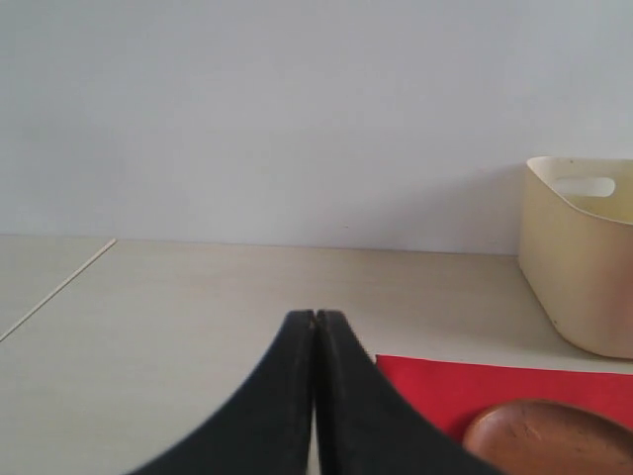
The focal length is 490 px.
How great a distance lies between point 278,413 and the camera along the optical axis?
0.07m

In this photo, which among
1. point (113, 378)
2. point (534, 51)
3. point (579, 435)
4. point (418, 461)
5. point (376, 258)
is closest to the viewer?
point (418, 461)

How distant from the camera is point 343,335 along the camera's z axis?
0.331ft

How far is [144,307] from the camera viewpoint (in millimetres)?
559

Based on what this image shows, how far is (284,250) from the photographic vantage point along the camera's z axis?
2.302 feet

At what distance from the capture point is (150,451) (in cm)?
36.8

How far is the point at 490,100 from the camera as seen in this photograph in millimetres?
594

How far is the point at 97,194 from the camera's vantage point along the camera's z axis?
709 millimetres

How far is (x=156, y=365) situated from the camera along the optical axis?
1.519ft

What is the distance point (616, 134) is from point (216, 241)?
545 millimetres

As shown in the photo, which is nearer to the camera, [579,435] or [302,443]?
[302,443]

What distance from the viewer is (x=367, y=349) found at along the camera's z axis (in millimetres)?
482

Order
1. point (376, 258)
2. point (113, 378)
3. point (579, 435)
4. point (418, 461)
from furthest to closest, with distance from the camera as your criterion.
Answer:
point (376, 258) > point (113, 378) > point (579, 435) > point (418, 461)

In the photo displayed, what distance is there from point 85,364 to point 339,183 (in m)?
0.37

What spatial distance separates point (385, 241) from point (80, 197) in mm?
446

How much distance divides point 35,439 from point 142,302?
205mm

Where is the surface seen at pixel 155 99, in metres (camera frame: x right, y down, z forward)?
(-0.208, -0.152, 0.639)

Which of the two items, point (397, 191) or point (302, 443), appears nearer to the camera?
point (302, 443)

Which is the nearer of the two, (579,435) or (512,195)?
(579,435)

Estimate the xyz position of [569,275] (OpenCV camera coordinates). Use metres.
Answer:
(0.246, 0.058, 0.476)

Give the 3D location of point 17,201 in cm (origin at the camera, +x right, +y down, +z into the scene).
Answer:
(-44.1, -2.1, 72.9)

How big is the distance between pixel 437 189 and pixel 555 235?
0.592ft

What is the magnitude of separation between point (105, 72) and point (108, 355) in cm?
36.1
